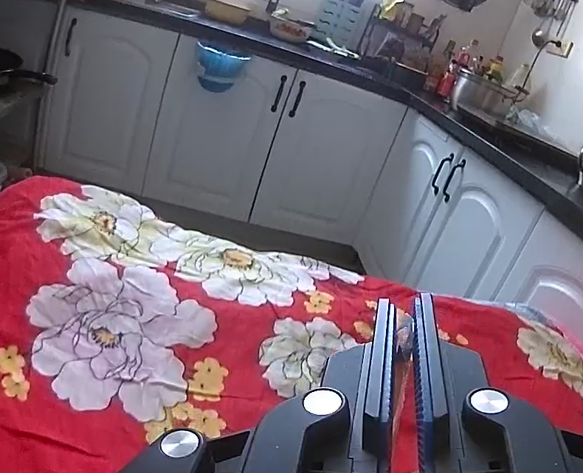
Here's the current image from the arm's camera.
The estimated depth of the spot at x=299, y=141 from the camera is 154.2 cm.
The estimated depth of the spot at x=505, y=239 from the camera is 90.3 cm.
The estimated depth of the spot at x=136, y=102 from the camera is 142.4 cm.
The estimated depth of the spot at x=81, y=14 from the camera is 125.9 cm.
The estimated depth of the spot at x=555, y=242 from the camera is 75.0 cm.
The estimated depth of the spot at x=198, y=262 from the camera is 47.6 cm.
